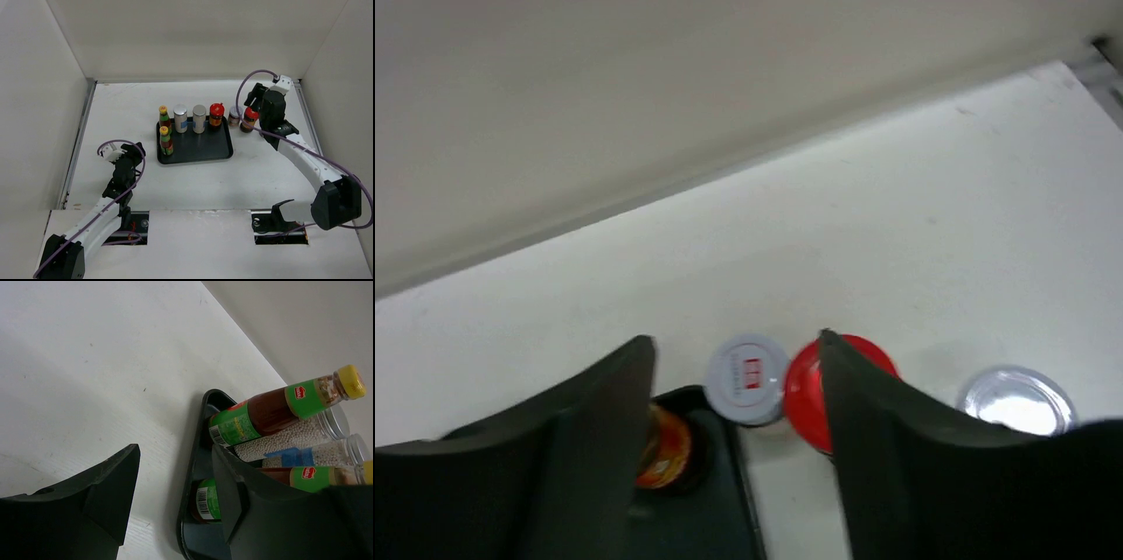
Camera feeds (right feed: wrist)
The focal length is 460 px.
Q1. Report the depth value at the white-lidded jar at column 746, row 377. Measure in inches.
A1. 12.4 in.

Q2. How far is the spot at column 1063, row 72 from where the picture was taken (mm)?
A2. It's about 469 mm away.

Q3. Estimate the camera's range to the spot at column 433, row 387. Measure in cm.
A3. Looks like 52.3 cm.

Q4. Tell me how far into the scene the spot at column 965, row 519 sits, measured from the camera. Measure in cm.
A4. Roughly 5.4 cm.

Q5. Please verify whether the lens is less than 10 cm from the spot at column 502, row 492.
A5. Yes

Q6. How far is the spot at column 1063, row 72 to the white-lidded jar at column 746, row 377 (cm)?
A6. Around 45.7 cm, point to point.

